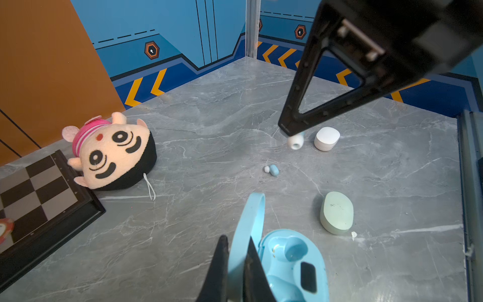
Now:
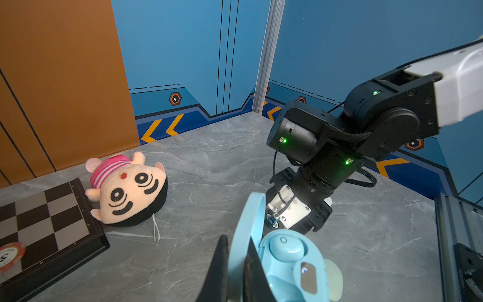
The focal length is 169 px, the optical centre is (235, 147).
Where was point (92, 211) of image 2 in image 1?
[75, 179]
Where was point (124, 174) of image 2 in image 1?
[100, 135]
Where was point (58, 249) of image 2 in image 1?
[48, 219]
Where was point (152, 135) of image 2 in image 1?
[136, 98]
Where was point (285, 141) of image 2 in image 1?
moved
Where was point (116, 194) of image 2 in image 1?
[95, 157]
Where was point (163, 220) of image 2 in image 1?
[158, 179]
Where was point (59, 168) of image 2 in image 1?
[44, 145]
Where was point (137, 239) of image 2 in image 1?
[133, 201]
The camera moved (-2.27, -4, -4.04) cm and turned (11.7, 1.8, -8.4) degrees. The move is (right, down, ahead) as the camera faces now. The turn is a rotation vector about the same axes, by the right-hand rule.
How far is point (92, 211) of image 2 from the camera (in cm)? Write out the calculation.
Match in image 1: (75, 179)
Lens distortion: small
With the camera's turn undone = (75, 179) rotated by (-11.7, -1.8, 8.4) degrees = (51, 191)
Shift in x = 51 - 92 = -41 px
Pixels from centre = 51 - 235 = -184 px
Depth = (focal length · move right - pixels from centre · move ahead) / shift = (169 · (-2.27) - (-184) · (-4.04)) / (-41) = (-383.63 - 743.36) / (-41) = -1126.99 / (-41) = 27.5 cm
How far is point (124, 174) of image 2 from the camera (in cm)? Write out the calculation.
Match in image 1: (100, 135)
Lens distortion: small
With the camera's turn undone = (100, 135) rotated by (-11.7, -1.8, 8.4) degrees = (93, 149)
Shift in x = 93 - 124 = -31 px
Pixels from centre = 93 - 235 = -142 px
Depth = (focal length · move right - pixels from centre · move ahead) / shift = (169 · (-2.27) - (-142) · (-4.04)) / (-31) = (-383.63 - 573.68) / (-31) = -957.31 / (-31) = 30.9 cm
